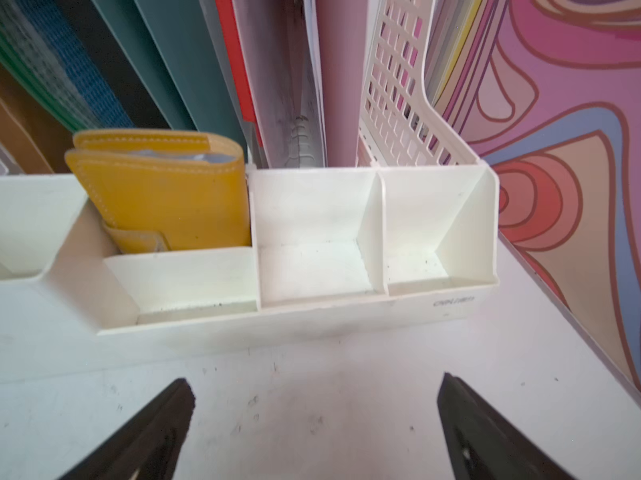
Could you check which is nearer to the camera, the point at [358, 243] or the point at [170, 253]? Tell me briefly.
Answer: Should be the point at [170, 253].
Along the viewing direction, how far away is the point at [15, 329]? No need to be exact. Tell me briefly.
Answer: Depth: 13 cm.
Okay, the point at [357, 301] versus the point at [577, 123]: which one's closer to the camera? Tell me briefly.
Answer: The point at [357, 301] sits closer.
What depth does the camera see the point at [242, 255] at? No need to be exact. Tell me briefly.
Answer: That's 17 cm.
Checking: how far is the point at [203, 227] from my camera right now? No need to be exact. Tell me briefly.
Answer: It's about 15 cm away.
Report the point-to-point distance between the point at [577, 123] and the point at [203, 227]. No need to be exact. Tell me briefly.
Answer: Approximately 33 cm.
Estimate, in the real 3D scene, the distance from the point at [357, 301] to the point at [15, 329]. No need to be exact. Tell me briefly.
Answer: Just about 17 cm.
